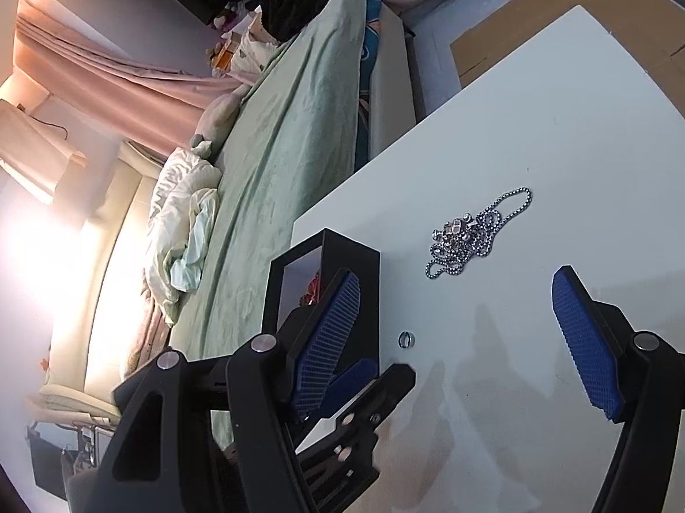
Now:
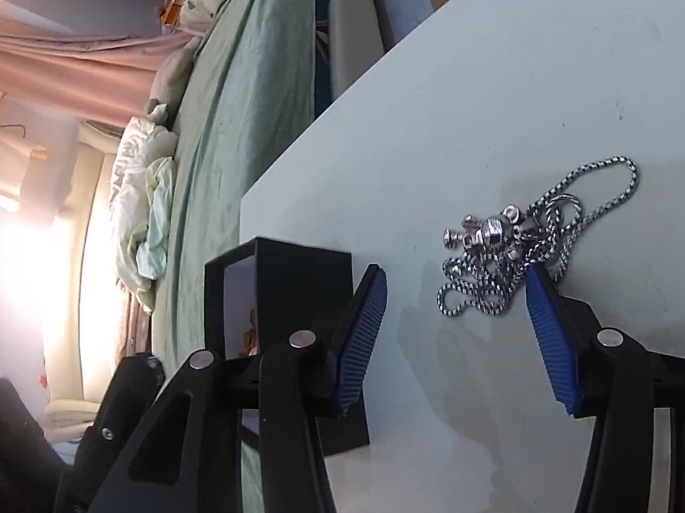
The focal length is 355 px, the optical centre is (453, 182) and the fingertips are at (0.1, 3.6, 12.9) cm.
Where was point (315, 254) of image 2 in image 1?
[360, 249]
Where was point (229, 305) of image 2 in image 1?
[284, 297]
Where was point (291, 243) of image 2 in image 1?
[344, 237]
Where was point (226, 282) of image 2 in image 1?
[285, 278]
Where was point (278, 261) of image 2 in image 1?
[337, 251]
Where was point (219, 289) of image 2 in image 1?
[278, 284]
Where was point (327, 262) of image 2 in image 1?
[367, 257]
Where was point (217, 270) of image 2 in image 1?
[280, 267]
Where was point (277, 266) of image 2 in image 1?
[336, 256]
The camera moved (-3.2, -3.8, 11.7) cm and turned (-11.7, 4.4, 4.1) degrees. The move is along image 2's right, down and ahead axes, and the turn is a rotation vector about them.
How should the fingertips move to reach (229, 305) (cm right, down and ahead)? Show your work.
Same point in image 1: (284, 297)
Lens distortion: too large to triangulate
Depth ≈ 20.1 cm
Right of the camera ≈ -15.7 cm
Down from the camera ≈ 8.6 cm
From the fingertips = (right, down, depth) − fingertips = (-15.7, 8.6, 20.1) − (0.1, 3.6, 12.9) = (-15.8, 5.0, 7.2) cm
Would the fingertips close on that exact spot? no
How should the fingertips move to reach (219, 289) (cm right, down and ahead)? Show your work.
Same point in image 1: (278, 284)
Lens distortion: too large to triangulate
Depth ≈ 20.1 cm
Right of the camera ≈ -16.4 cm
Down from the camera ≈ 7.5 cm
From the fingertips = (right, down, depth) − fingertips = (-16.4, 7.5, 20.1) − (0.1, 3.6, 12.9) = (-16.5, 3.9, 7.2) cm
Would the fingertips close on that exact spot? no
